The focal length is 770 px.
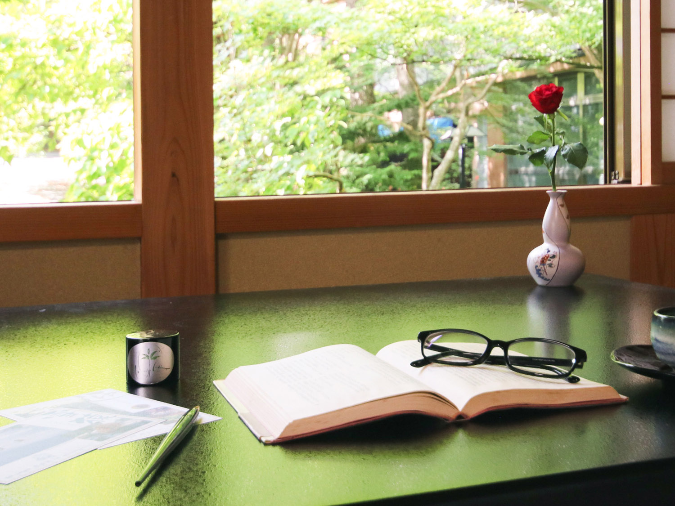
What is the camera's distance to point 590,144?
9.92ft

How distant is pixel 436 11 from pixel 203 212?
5.34ft

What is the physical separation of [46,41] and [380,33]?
51.7 inches

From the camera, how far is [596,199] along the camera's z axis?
2.68m

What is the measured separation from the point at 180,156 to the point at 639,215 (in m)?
1.63

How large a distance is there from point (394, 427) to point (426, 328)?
50 centimetres

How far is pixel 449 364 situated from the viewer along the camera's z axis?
878mm

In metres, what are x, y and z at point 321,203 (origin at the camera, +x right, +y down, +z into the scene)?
(-0.05, -0.16, 2.40)

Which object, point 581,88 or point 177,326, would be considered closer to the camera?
point 177,326

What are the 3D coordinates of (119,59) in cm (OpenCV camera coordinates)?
(-79, -71, 281)

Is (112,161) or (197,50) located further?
(112,161)

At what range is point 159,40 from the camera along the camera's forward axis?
7.17 feet

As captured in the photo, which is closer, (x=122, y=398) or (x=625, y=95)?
(x=122, y=398)

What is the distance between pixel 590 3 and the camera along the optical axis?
3097 mm

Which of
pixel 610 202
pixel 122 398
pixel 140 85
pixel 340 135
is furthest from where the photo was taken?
pixel 340 135

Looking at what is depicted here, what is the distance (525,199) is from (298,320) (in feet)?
4.97

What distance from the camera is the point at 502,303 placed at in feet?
4.79

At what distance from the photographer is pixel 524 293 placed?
5.19 ft

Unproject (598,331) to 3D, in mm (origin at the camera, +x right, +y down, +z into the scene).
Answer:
(405, 122, 1179)

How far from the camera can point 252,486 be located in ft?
1.95

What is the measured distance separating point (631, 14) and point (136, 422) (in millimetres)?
2707

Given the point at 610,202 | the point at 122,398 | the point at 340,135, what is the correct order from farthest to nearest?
1. the point at 340,135
2. the point at 610,202
3. the point at 122,398

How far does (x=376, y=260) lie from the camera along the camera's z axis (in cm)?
250
